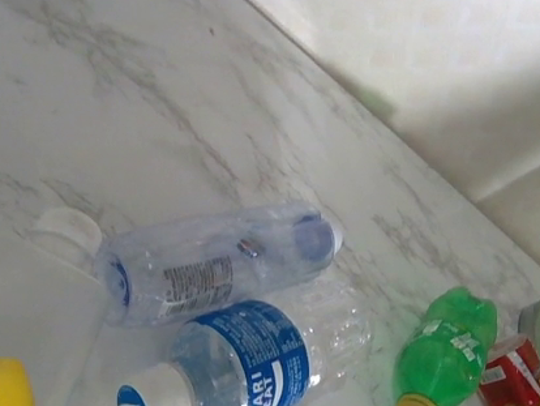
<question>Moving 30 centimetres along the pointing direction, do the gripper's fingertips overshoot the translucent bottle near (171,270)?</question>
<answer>yes</answer>
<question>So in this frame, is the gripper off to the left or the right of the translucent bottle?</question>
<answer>right</answer>
